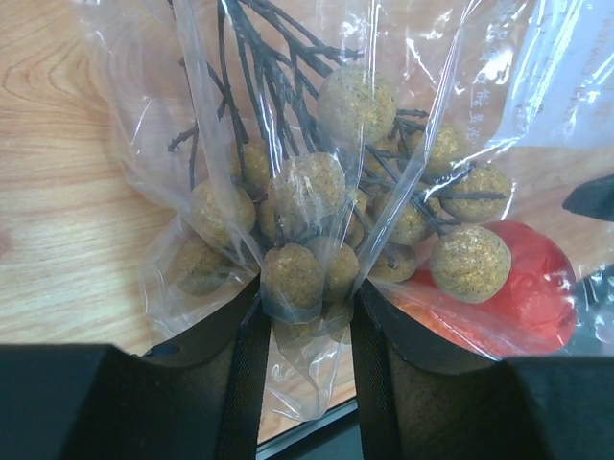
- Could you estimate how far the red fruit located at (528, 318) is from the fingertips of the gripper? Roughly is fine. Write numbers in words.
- nine centimetres
